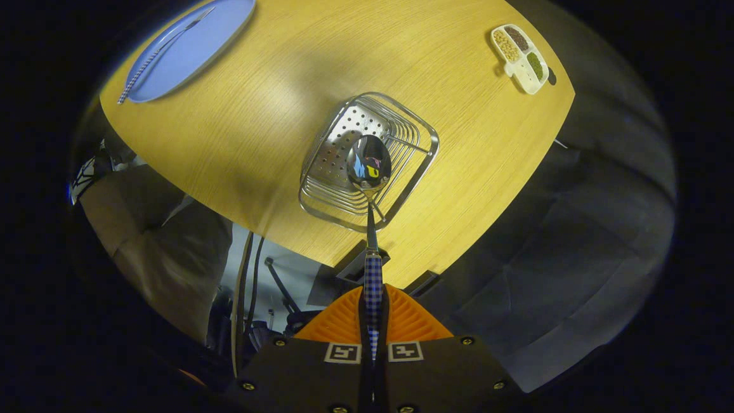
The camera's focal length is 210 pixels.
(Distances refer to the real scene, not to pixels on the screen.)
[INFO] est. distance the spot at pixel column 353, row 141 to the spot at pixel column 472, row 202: 22 centimeters
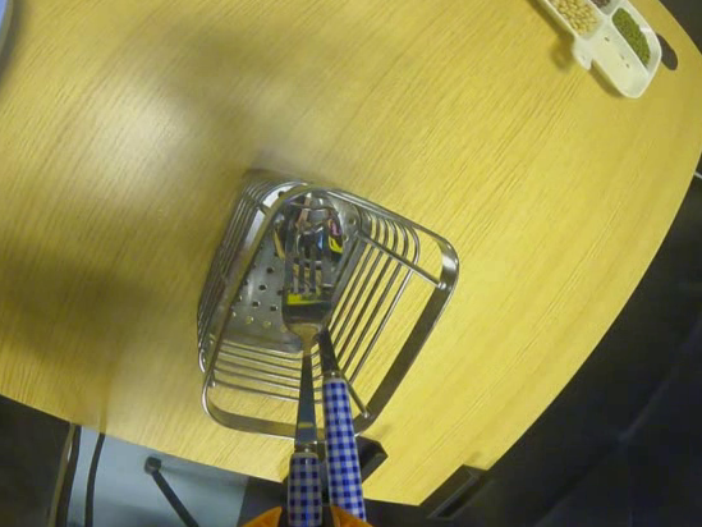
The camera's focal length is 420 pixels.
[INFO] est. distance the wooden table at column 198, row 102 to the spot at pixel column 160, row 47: 5 centimeters
